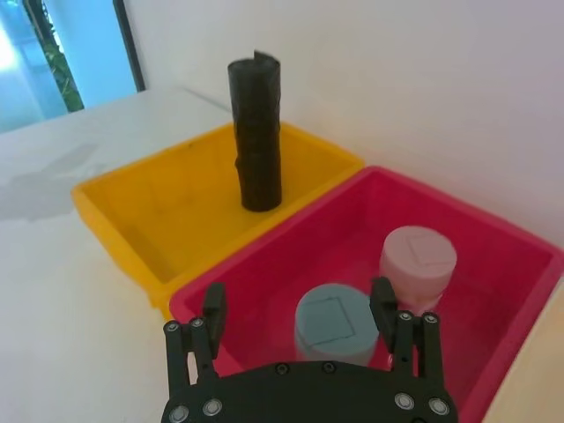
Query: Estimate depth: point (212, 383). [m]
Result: About 0.111 m
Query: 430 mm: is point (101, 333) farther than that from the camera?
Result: Nope
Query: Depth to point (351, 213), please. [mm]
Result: About 338 mm
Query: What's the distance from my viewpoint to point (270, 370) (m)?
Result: About 0.114 m
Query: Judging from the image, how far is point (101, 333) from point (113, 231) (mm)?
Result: About 89 mm
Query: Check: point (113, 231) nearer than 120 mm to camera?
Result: Nope
